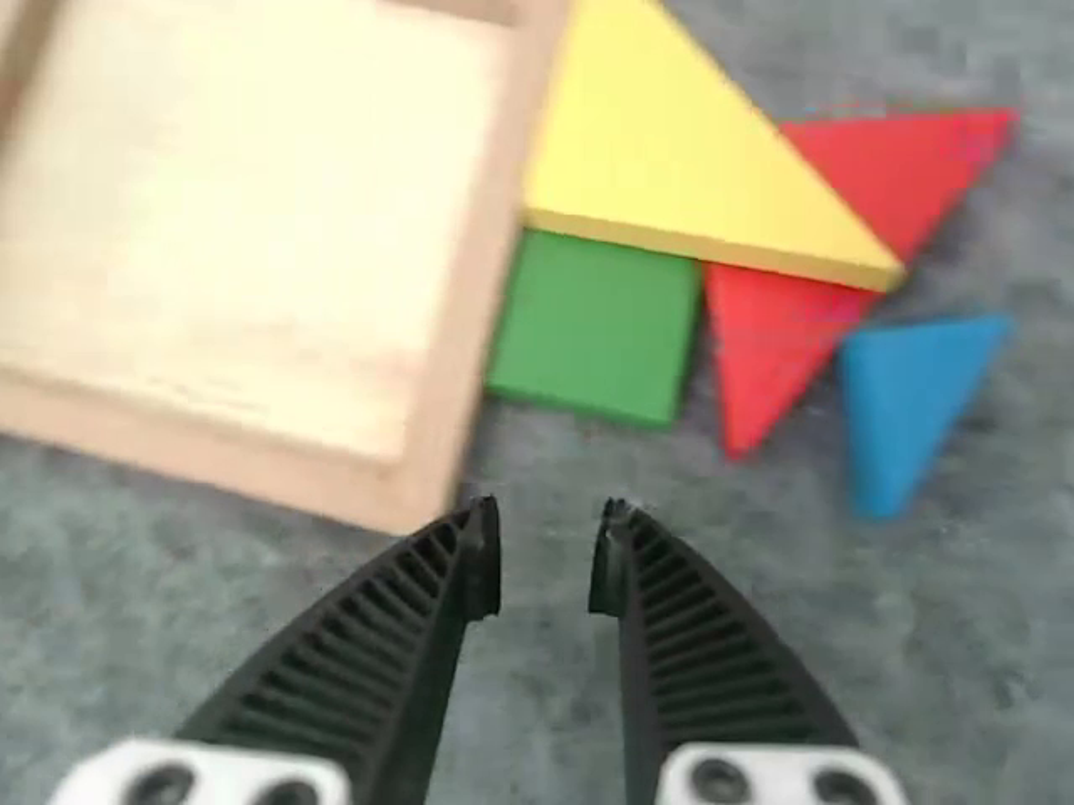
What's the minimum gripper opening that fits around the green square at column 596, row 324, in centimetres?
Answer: 3.7
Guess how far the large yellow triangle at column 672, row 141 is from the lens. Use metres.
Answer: 0.156
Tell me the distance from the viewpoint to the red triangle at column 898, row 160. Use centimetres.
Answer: 15.7
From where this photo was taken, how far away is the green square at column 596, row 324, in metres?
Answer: 0.148
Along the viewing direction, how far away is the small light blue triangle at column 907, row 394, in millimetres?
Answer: 141
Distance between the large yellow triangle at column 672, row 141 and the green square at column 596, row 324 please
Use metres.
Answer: 0.042
